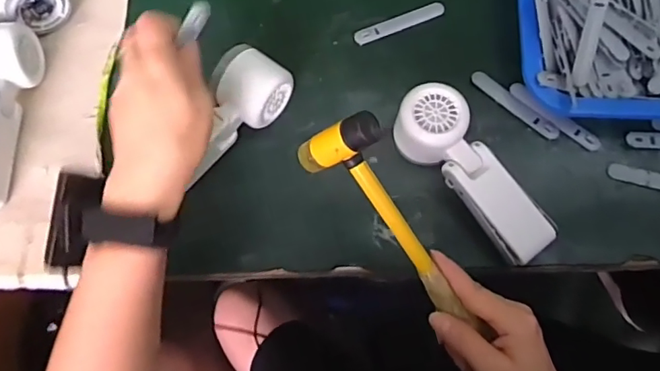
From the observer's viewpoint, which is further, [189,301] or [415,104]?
[189,301]

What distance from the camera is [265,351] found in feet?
2.15

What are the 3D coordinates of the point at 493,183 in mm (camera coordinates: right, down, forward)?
(136, -2, 430)

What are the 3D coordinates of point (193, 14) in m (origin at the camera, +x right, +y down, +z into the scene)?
(-0.098, -0.124, 0.375)

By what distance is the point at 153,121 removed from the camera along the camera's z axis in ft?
1.11

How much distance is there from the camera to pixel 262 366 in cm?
65.2

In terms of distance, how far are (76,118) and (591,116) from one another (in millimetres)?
485

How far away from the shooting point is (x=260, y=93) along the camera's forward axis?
17.56 inches

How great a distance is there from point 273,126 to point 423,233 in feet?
0.55

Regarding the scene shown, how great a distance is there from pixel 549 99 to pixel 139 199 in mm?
348

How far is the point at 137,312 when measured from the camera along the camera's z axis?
34.8 centimetres

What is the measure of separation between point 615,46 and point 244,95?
13.01 inches

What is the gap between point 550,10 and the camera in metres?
0.48

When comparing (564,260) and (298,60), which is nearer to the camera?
(564,260)

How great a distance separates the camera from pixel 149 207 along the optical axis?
0.33 metres

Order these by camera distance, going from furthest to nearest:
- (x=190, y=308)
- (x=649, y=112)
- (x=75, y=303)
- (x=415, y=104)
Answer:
(x=190, y=308) > (x=649, y=112) > (x=415, y=104) > (x=75, y=303)

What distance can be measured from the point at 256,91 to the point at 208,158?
7.2 centimetres

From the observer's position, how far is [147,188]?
1.093 feet

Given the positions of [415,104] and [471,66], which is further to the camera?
[471,66]

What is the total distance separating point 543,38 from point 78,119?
442mm

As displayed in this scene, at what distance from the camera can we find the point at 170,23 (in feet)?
1.21

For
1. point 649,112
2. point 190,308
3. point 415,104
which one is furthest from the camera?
point 190,308

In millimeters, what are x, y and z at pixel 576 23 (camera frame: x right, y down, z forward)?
(221, -146, 466)
